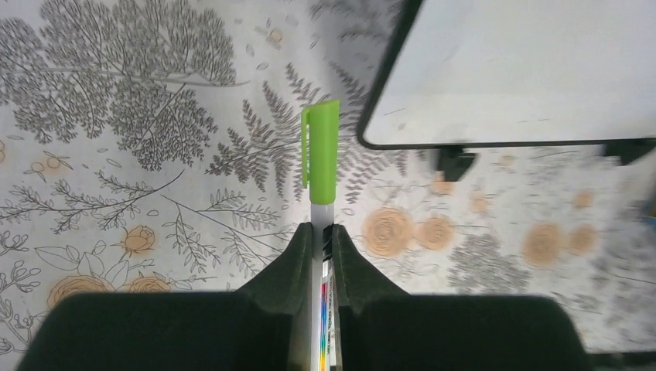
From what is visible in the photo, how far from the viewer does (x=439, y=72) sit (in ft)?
0.513

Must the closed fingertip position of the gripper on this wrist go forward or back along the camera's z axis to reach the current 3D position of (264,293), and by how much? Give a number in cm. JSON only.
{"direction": "back", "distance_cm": 7.5}

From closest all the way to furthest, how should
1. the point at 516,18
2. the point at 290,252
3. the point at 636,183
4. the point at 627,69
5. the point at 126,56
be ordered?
the point at 290,252, the point at 516,18, the point at 627,69, the point at 126,56, the point at 636,183

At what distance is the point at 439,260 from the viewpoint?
10.59 inches

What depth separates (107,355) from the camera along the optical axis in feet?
0.098

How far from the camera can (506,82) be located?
16.8cm

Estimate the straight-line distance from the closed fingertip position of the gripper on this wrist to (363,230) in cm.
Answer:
10.5

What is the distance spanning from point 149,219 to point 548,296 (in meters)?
0.337

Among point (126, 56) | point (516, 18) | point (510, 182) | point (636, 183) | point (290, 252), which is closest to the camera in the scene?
point (290, 252)

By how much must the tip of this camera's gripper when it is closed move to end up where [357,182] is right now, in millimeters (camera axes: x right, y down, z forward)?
(23, -24, 93)

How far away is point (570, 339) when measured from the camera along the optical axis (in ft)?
0.104

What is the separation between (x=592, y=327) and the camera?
0.319m

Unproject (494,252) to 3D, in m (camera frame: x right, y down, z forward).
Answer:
(0.139, 0.053, 0.279)

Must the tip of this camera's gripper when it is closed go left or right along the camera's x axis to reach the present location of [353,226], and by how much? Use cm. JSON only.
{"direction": "right", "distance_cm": 2.0}

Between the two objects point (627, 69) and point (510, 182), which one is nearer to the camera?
point (627, 69)

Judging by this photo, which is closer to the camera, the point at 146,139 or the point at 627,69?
the point at 627,69

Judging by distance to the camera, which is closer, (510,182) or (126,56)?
(126,56)

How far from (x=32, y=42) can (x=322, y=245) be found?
0.204 metres

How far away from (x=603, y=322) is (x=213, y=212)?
1.234 ft

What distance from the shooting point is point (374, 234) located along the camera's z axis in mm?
253

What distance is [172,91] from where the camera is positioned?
0.677 feet

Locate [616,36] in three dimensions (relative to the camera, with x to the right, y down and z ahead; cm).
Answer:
(12.8, -6.8, 14.7)

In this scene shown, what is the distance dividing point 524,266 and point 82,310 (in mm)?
326

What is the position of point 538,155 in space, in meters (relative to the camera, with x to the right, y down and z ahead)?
(0.171, -0.027, 0.270)

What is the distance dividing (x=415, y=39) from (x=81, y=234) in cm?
22.6

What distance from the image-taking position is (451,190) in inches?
10.22

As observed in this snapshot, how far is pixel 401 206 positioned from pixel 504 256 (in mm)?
108
